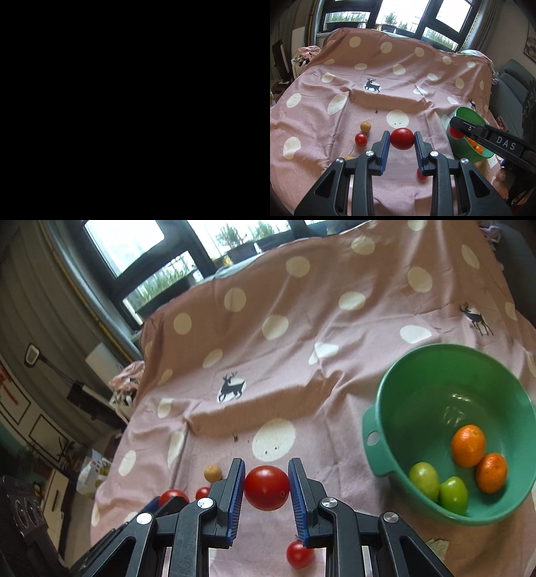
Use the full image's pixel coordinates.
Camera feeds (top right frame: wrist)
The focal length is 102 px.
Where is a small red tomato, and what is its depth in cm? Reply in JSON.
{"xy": [361, 139], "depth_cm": 19.9}
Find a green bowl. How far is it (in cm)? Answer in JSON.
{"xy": [467, 114], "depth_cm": 33.9}
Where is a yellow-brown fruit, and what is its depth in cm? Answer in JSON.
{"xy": [365, 126], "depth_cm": 22.8}
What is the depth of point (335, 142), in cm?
17.5
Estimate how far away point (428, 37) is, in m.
1.108
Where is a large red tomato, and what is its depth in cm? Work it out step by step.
Position in the image: (401, 138)
Edges: (402, 127), (402, 150)
Size in pixels = 150 − 127 = 23 px
True size ≈ 2.7 cm
Depth = focal length × true size ÷ size in pixels = 102 × 2.7 ÷ 23 = 12.0 cm
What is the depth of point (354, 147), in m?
0.199
